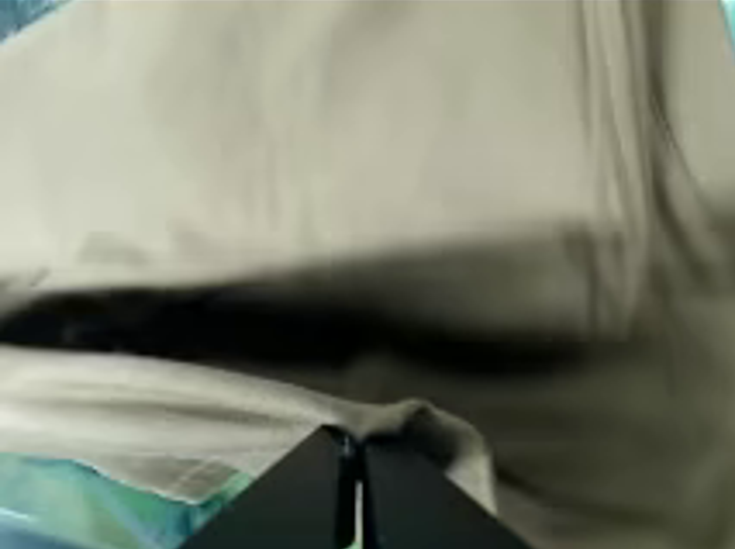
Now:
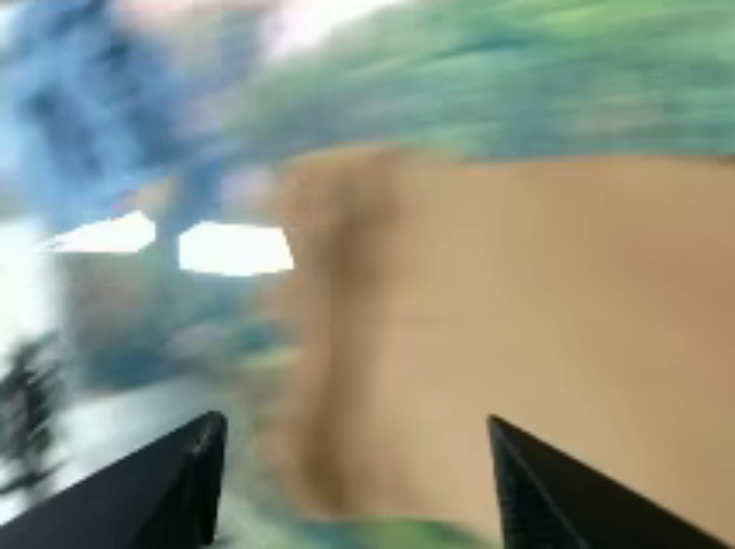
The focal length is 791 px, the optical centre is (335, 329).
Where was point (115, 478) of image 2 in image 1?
on the gripper
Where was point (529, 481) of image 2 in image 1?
on the gripper
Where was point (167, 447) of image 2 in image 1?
on the gripper
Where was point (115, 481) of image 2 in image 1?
on the gripper
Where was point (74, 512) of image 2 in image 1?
on the gripper
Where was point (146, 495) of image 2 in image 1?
on the gripper
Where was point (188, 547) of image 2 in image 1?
on the gripper
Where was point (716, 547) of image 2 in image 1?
on the gripper
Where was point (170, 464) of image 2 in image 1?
on the gripper
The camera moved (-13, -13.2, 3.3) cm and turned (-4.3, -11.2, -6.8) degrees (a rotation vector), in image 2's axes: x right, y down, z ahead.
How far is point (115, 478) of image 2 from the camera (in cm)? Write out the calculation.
Same point in image 1: it moves with the camera, so can't triangulate
Depth by eye ≈ 12.7 cm
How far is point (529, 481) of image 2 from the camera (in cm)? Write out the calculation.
Same point in image 1: it moves with the camera, so can't triangulate
Depth by eye ≈ 13.7 cm
